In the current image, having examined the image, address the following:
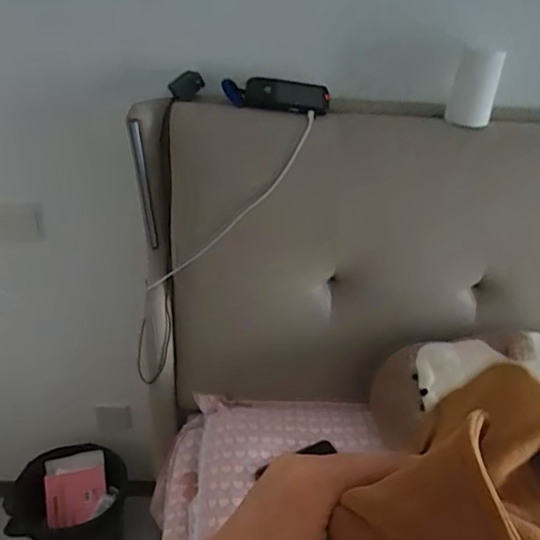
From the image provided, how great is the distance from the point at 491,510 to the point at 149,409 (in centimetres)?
131.8

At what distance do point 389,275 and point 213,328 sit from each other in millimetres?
354

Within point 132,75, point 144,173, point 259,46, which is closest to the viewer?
point 132,75

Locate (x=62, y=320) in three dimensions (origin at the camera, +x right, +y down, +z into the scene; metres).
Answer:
(-0.534, 0.129, 1.363)

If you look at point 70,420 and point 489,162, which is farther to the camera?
point 70,420

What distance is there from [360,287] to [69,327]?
78.6 cm

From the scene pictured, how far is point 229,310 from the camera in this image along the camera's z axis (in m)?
0.991

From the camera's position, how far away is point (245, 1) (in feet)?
2.763

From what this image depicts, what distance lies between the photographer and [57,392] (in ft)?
4.524

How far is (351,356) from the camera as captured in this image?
3.589 feet

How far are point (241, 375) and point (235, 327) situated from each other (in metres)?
0.130

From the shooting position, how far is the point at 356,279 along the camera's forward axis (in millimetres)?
1016

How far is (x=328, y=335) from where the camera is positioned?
1064 mm

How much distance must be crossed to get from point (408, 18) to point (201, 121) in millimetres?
555

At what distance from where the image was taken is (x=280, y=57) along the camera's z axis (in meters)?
1.078

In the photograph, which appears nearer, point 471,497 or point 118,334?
point 471,497

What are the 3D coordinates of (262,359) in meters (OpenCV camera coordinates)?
(-0.015, 0.184, 1.083)

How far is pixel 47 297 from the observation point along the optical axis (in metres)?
1.333

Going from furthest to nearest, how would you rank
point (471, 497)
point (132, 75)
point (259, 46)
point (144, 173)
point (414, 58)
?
point (414, 58), point (144, 173), point (259, 46), point (132, 75), point (471, 497)

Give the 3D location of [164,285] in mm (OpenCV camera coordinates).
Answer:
(-204, 30, 1022)

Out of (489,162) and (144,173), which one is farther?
(144,173)

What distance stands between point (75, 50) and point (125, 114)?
198mm

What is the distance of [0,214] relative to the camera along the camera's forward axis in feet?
3.415
